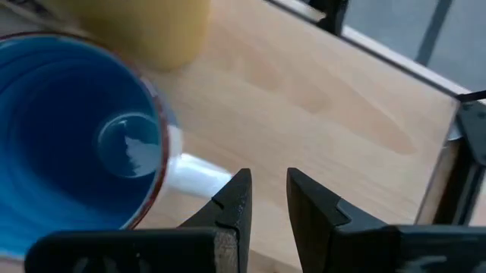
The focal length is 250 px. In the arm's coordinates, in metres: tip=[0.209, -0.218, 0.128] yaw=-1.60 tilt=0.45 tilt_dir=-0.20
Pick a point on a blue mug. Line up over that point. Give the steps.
Blue mug: pixel (72, 144)
Spot straight below the gripper: (250, 169)
Error right in the image ~ -0.126 m
Error up in the image ~ 0.018 m
Image right, in the arm's axes = (cos(yaw), sin(yaw)) = (cos(-1.60), sin(-1.60)) = (-0.029, -1.000)
Image up, in the arm's axes = (-sin(yaw), cos(yaw)) = (1.000, -0.029)
Move = error right * image right + error up * image up = -0.126 * (-0.029, -1.000) + 0.018 * (1.000, -0.029) = (0.022, 0.125) m
New position = tip + move = (0.209, -0.218) + (0.022, 0.125) = (0.231, -0.093) m
Distance to move = sqrt(0.022**2 + 0.125**2) = 0.127 m
Lined up to begin with (within 0.02 m)? 0.127 >= 0.02, so no
